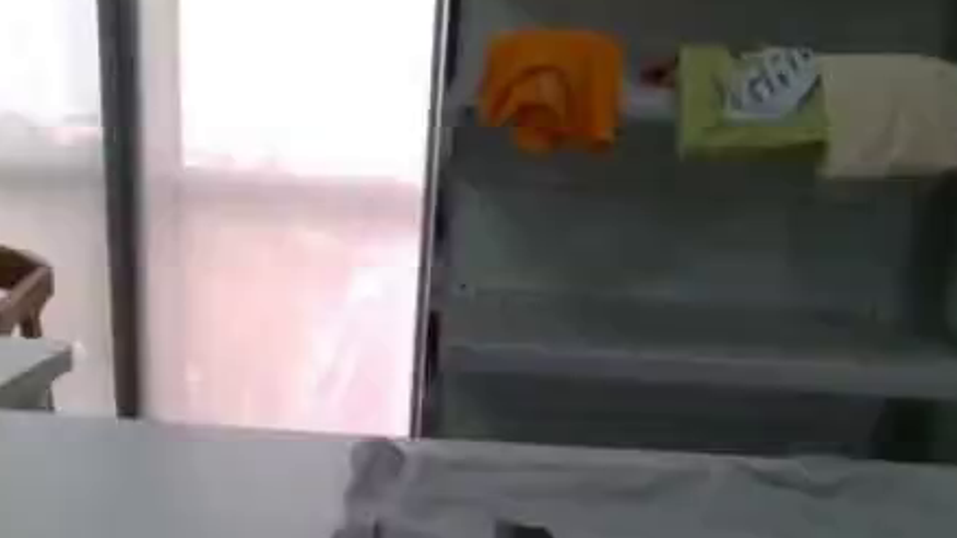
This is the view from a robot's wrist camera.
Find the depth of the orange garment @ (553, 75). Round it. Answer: Maybe 92 centimeters.
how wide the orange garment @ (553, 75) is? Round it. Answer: I'd say 18 centimeters.
